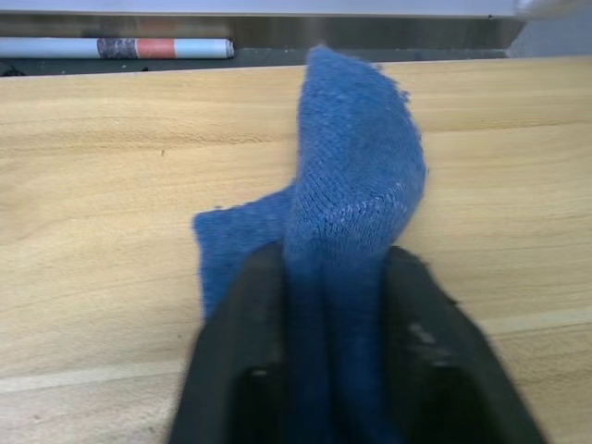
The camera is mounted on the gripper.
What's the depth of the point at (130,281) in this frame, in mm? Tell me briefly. The depth of the point at (130,281) is 103 millimeters.
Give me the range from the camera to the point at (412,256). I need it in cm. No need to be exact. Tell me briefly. The camera sees the point at (412,256) at a depth of 8 centimeters.
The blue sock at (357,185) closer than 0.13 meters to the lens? yes
